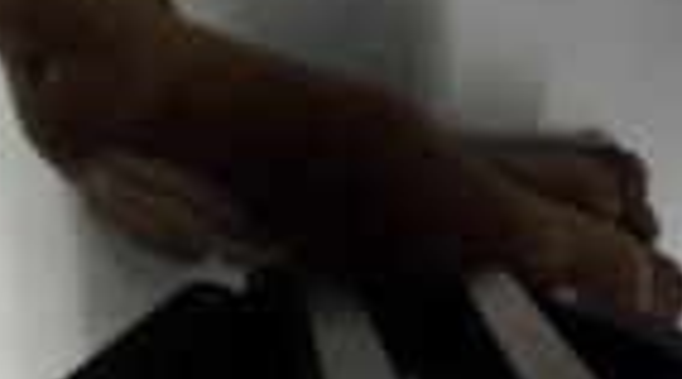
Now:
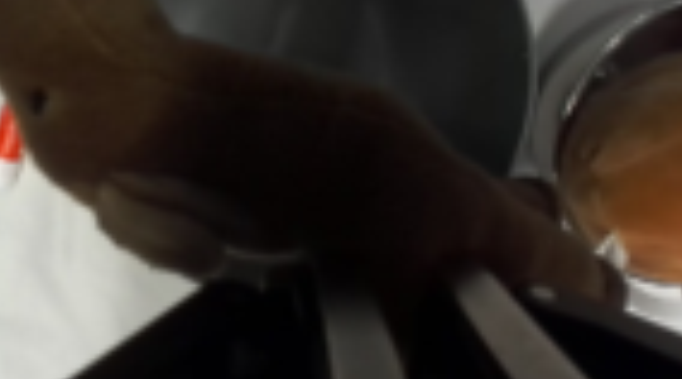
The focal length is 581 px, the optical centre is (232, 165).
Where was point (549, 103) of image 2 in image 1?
out of view
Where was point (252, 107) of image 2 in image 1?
moved
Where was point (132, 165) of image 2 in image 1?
moved
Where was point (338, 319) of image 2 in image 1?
on the gripper
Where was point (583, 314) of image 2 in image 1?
on the gripper
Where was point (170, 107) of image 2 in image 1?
moved
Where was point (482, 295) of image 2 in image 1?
on the gripper
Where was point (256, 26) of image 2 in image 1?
out of view
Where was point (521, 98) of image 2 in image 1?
out of view
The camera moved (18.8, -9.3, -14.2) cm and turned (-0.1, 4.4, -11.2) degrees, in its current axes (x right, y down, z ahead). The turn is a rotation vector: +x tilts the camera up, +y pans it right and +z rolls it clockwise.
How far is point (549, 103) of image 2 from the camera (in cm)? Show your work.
Match in image 1: out of view, so can't triangulate
Estimated depth ≈ 26.9 cm
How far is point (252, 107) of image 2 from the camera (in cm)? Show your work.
Match in image 1: it moved, so can't triangulate
Estimated depth ≈ 11.2 cm
